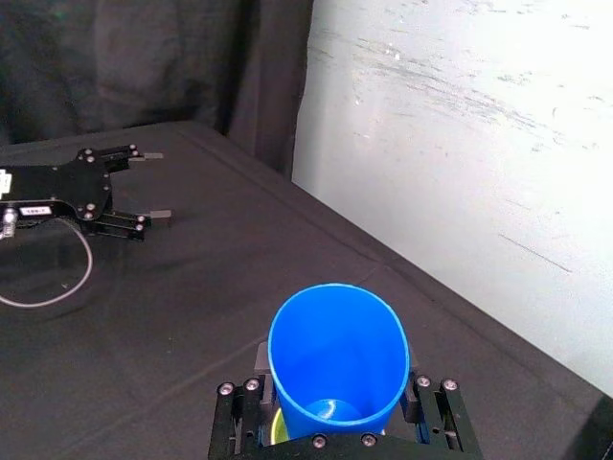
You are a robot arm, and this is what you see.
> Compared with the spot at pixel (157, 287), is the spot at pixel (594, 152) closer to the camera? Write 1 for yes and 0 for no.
0
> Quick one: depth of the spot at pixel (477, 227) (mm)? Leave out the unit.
684
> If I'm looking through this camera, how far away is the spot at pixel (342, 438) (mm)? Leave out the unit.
119
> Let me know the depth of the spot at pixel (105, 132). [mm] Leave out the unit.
732
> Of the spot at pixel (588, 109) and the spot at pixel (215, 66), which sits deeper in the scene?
spot at pixel (215, 66)
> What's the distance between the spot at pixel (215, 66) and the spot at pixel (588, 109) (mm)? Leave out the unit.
650
